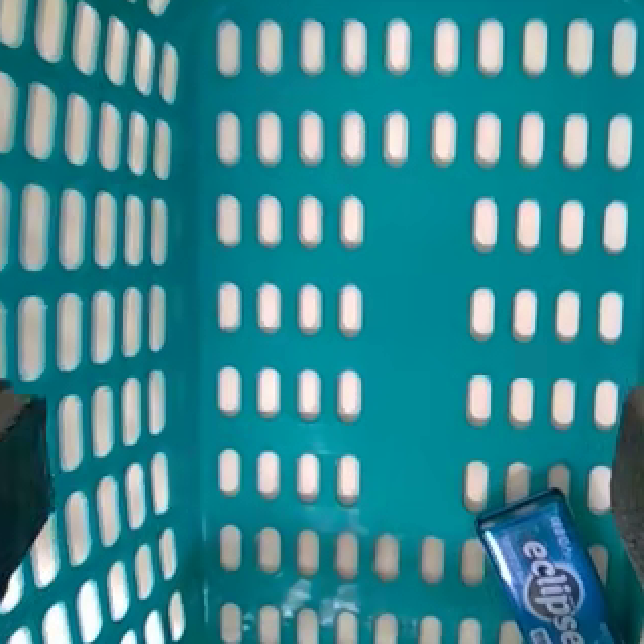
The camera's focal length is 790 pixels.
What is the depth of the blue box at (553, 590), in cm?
32.7
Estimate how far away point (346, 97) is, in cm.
33.2
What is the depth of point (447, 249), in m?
0.34
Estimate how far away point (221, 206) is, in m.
0.34
